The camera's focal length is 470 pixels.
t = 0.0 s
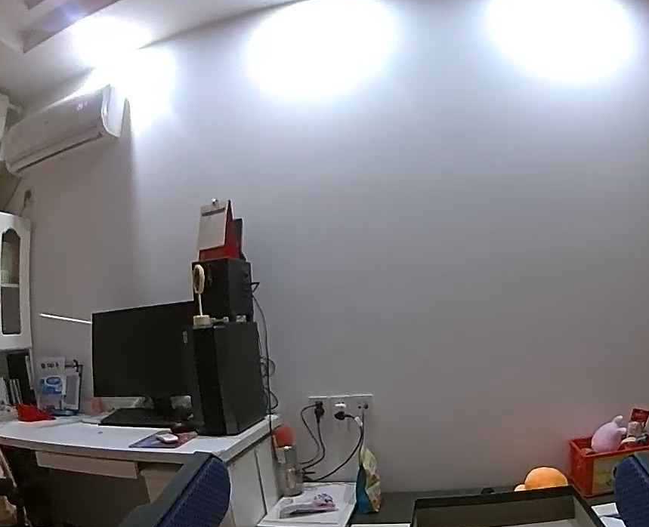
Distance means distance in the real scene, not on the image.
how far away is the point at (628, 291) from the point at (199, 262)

1.55 metres.

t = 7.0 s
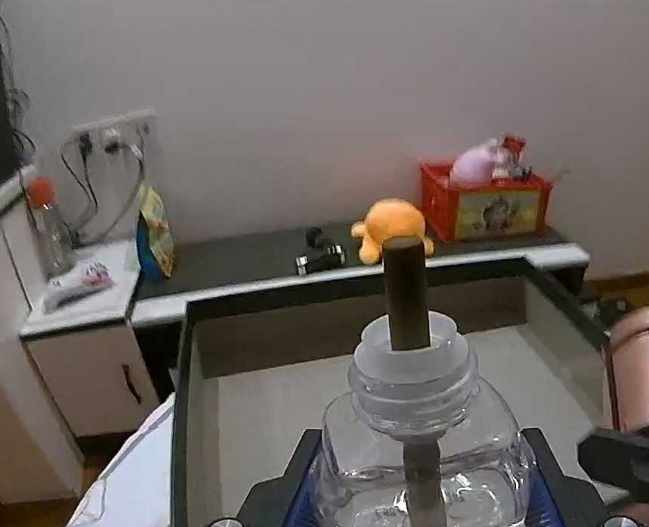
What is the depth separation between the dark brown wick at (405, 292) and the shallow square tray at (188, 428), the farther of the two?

0.16 metres.

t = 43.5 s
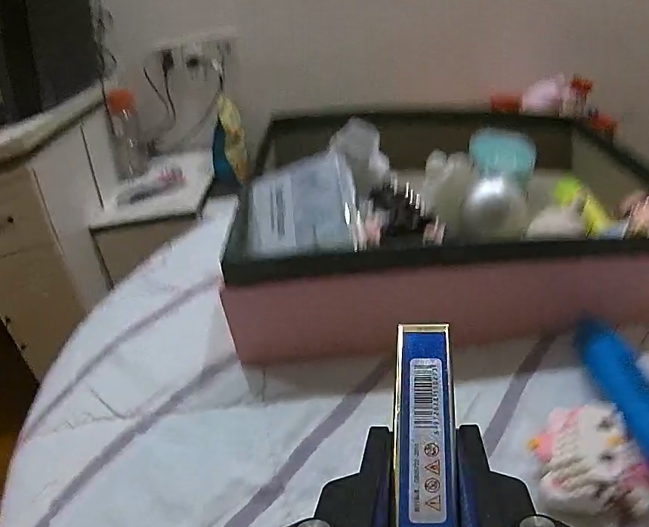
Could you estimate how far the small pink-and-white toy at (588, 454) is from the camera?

0.13 metres.

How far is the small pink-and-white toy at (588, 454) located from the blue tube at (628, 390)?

0.04 metres.

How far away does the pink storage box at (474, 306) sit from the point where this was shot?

0.21 metres.

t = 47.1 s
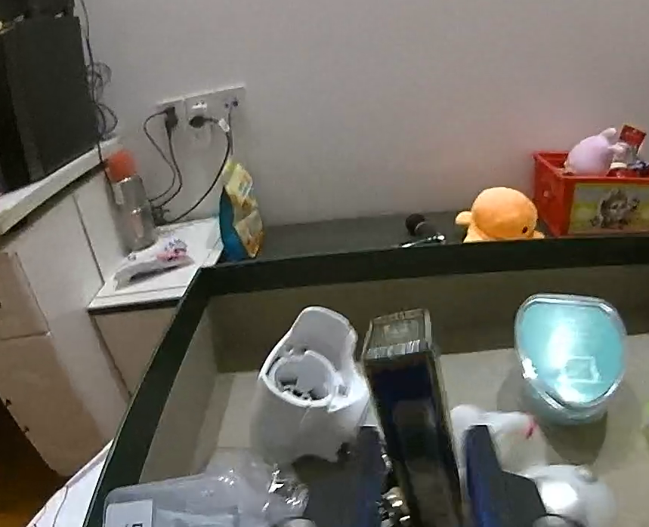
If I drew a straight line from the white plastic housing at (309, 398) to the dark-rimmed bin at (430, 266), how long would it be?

0.10 metres.

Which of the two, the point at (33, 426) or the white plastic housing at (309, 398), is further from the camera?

The point at (33, 426).

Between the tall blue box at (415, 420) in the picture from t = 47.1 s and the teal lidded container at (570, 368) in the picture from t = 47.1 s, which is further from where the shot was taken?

The teal lidded container.

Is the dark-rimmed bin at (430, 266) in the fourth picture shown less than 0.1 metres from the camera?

Nope.

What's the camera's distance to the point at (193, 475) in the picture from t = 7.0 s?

0.22 metres.

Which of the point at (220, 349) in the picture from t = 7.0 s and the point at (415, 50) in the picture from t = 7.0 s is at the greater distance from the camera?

The point at (415, 50) in the picture from t = 7.0 s.

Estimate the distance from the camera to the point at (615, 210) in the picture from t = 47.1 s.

0.94 metres.

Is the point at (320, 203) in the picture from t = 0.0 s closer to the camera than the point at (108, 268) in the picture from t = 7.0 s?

Nope.

